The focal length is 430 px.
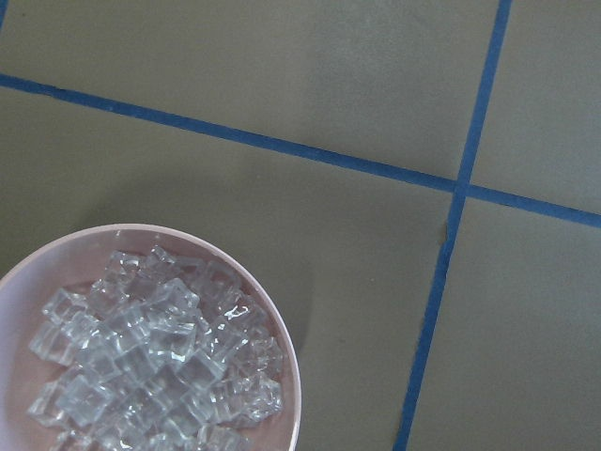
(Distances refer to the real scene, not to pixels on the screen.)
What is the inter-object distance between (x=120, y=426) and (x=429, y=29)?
0.37 m

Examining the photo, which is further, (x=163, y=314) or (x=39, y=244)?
(x=39, y=244)

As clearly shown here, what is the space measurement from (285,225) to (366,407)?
15.5 cm

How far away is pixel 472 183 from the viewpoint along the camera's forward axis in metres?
0.34

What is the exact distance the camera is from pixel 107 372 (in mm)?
283

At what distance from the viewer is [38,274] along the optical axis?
0.27 m

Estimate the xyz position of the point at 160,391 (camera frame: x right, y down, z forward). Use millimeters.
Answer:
(-93, 110, 285)

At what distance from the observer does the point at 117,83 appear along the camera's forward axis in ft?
1.17

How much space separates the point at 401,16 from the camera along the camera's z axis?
353 mm

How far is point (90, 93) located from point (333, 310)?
0.869 feet

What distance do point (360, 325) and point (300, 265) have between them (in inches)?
2.62

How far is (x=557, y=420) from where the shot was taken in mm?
335

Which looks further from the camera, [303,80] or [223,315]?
[303,80]

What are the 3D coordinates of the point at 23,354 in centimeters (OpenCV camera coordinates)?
(-18.9, 8.9, 29.3)

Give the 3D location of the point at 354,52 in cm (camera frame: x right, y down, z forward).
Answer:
(4.3, -13.9, 35.2)

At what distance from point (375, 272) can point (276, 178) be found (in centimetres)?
10.8

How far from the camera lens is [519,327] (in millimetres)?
339

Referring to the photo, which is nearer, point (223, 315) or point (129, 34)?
point (223, 315)

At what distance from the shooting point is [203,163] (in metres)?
0.35

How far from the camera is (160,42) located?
0.36 m

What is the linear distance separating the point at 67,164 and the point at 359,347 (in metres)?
0.28
